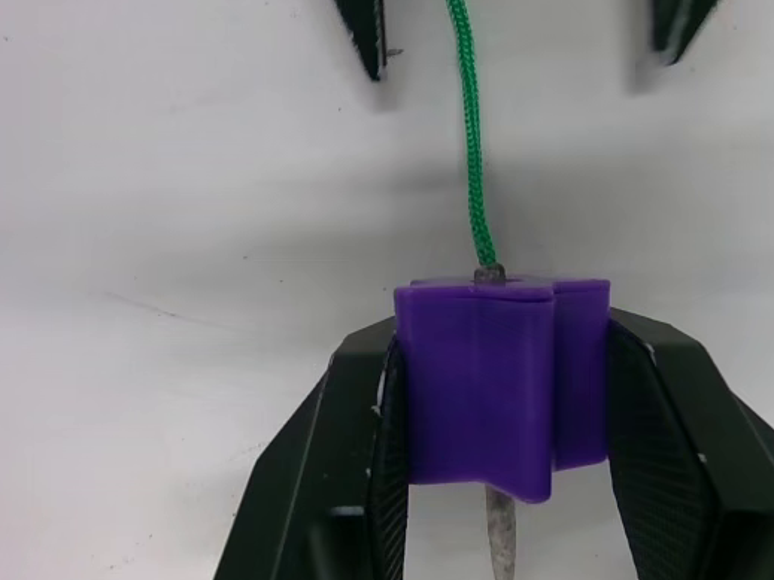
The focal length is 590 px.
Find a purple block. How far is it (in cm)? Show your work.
Position in the image: (501, 358)
Edges: (501, 285), (501, 489)
Size in pixels = 489 − 285 = 204 px
Real size ≈ 2.9 cm
Depth = focal length × real size / size in pixels = 590 × 2.9 / 204 = 8.4 cm
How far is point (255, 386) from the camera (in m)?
0.104
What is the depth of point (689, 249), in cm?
11.1
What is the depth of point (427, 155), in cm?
10.5
